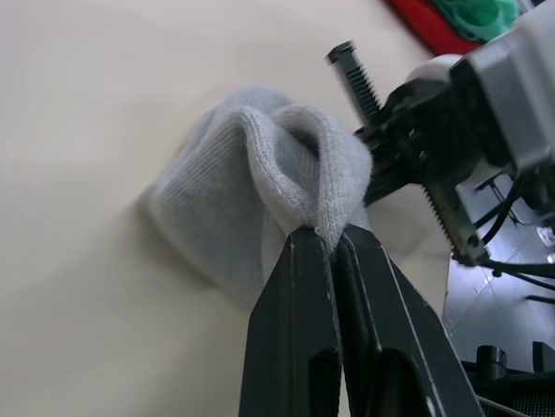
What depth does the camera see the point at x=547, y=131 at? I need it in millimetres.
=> 105mm
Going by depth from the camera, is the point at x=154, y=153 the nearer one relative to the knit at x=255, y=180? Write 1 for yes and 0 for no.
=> 0
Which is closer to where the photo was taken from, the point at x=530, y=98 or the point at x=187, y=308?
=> the point at x=530, y=98
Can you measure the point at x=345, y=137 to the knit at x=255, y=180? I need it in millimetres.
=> 27mm
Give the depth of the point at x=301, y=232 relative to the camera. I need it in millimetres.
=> 82mm
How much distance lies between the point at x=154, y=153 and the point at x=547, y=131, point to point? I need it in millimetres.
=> 131mm
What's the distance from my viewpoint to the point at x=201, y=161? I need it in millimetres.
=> 112mm
